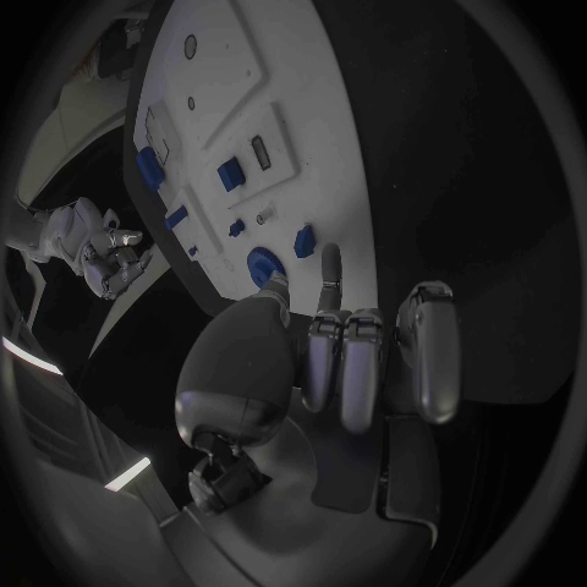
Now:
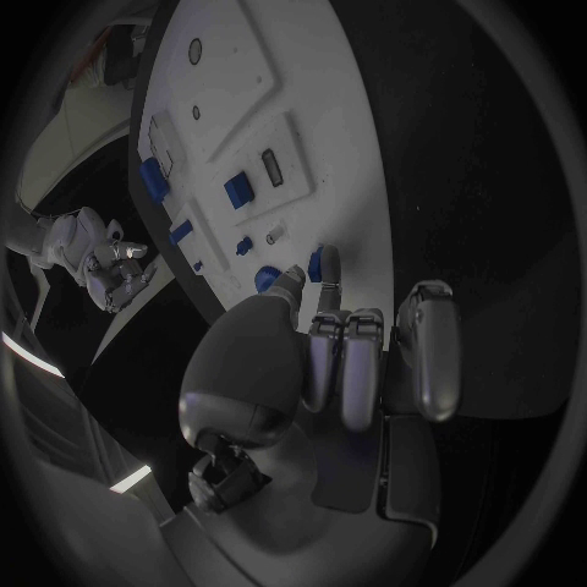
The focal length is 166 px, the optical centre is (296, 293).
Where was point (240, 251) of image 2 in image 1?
[232, 233]
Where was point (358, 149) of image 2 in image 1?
[338, 134]
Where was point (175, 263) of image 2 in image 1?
[170, 253]
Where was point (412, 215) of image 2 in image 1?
[390, 193]
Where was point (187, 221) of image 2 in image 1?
[182, 207]
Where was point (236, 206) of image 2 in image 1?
[228, 189]
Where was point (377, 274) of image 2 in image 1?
[359, 250]
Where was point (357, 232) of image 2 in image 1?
[339, 210]
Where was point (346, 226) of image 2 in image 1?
[329, 205]
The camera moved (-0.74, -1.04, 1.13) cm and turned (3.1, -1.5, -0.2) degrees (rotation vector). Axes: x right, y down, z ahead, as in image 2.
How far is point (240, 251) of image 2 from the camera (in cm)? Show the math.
Same point in image 1: (232, 233)
Lens distortion: too large to triangulate
Depth by eye ≈ 18.6 cm
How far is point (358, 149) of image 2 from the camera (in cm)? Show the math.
Same point in image 1: (338, 134)
Lens distortion: too large to triangulate
Depth by eye ≈ 8.5 cm
